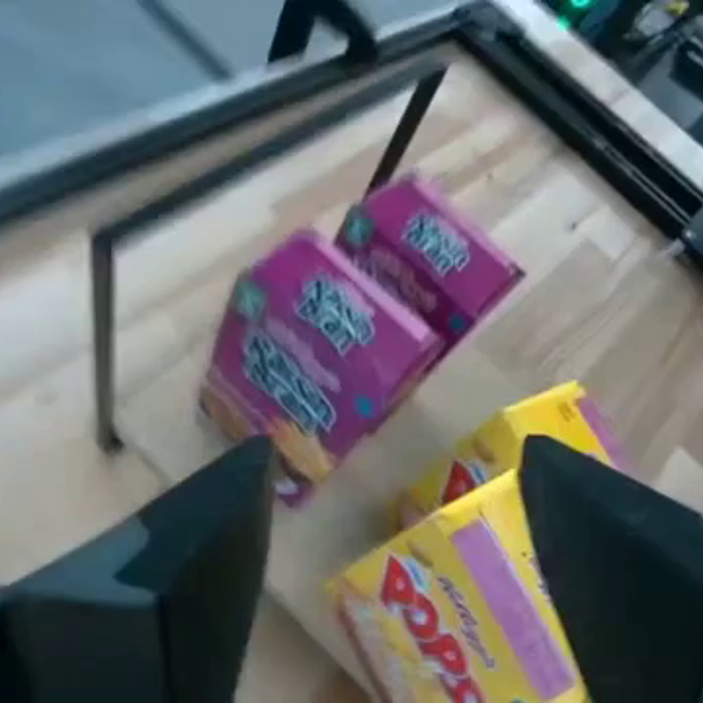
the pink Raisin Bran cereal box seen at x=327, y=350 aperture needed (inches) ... 3
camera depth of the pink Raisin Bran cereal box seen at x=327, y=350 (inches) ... 9
